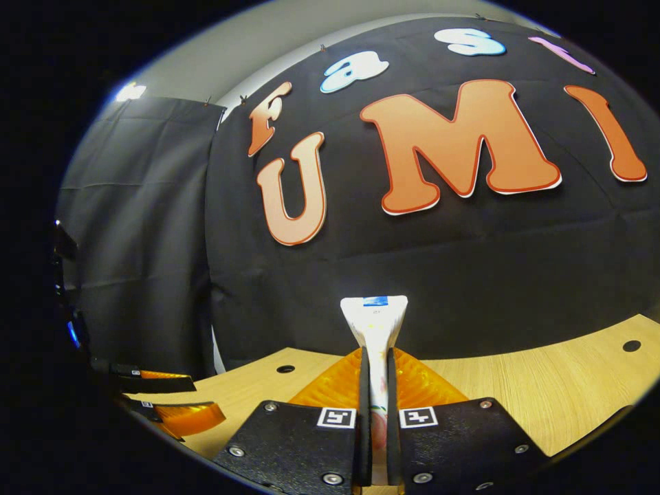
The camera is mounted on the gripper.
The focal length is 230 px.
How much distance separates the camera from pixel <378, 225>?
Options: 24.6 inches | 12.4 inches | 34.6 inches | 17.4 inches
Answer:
17.4 inches
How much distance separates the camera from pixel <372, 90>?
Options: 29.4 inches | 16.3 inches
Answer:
16.3 inches
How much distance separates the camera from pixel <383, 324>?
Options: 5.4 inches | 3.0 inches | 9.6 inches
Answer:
5.4 inches
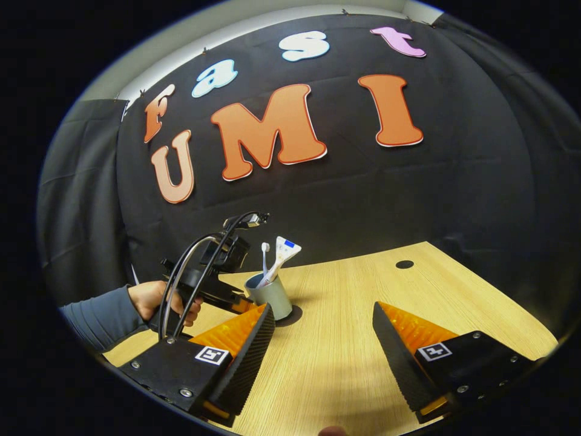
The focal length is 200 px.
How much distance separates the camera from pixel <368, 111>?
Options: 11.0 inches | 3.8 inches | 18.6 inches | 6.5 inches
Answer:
18.6 inches
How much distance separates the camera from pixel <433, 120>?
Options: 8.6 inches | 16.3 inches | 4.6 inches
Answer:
16.3 inches
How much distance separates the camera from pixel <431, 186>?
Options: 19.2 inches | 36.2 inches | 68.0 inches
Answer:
19.2 inches
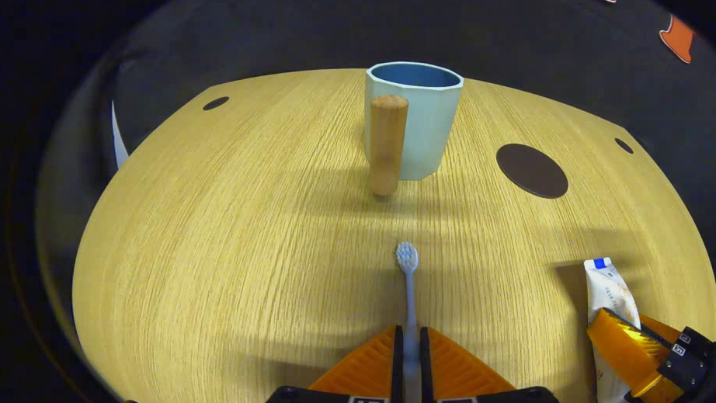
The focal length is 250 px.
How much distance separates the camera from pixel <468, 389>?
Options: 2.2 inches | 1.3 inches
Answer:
2.2 inches
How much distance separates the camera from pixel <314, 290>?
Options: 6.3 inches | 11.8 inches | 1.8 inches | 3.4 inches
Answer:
6.3 inches
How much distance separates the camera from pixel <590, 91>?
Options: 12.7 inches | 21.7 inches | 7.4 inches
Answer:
12.7 inches
